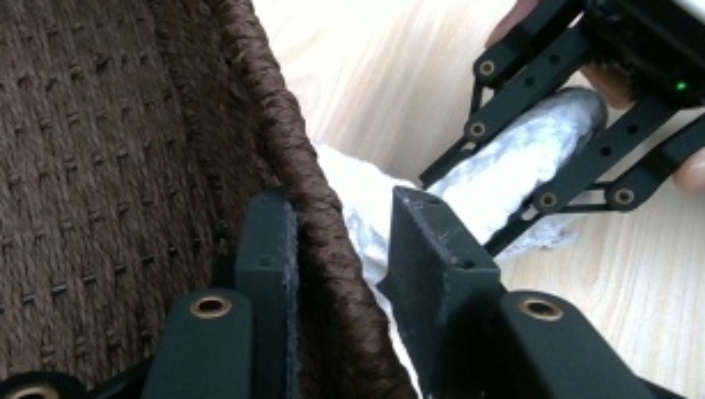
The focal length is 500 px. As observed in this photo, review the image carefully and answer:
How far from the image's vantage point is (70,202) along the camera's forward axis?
0.19m

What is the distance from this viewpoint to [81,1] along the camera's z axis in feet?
0.74

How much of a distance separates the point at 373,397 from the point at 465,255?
0.090ft

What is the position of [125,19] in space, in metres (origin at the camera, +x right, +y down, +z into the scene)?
(-0.110, -0.087, 0.228)

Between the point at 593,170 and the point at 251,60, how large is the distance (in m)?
0.12

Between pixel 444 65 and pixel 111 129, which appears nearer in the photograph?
pixel 111 129

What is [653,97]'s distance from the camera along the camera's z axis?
0.17m

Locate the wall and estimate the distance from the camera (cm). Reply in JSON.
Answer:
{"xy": [320, 218], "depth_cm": 9.9}

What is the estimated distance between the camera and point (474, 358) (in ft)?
0.27

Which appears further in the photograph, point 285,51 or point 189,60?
point 285,51

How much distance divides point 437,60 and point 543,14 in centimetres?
11.9

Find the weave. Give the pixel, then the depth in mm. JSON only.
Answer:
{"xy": [44, 150], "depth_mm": 195}

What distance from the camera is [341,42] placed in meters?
0.28

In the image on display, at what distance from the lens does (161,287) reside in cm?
18.8

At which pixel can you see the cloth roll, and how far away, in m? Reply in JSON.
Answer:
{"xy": [524, 154], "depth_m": 0.173}

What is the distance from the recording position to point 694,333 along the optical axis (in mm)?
250

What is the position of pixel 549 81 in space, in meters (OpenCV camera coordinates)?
(0.066, -0.040, 0.177)

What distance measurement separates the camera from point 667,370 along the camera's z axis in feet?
0.78

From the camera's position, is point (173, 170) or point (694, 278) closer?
point (173, 170)

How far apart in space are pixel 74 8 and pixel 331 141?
5.47 inches
